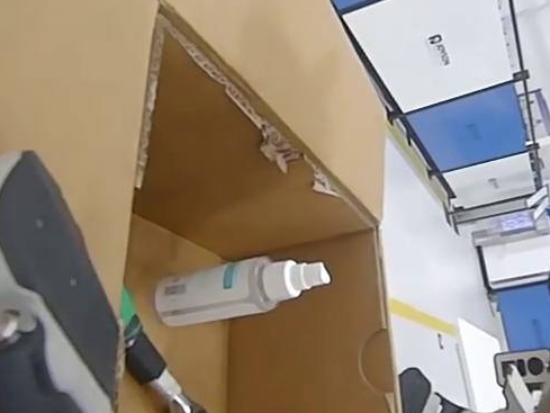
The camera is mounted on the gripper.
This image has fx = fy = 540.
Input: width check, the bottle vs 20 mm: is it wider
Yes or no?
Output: yes
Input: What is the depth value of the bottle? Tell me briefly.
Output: Maybe 383 mm.
